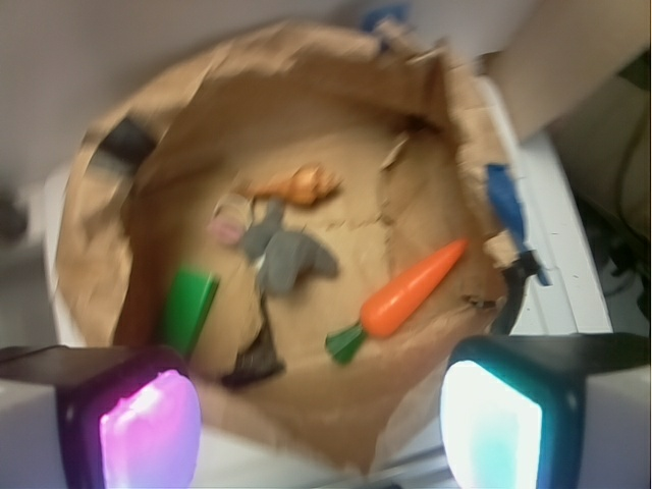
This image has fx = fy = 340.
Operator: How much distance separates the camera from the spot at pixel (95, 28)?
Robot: About 17.8 centimetres from the camera.
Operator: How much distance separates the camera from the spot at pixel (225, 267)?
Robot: About 26.4 centimetres from the camera.
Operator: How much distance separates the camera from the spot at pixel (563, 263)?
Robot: About 28.0 centimetres from the camera.
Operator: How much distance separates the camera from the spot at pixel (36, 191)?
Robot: About 28.3 centimetres from the camera.
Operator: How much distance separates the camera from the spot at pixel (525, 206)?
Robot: About 28.6 centimetres from the camera.
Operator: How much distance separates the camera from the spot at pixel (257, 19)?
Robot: About 19.6 centimetres from the camera.
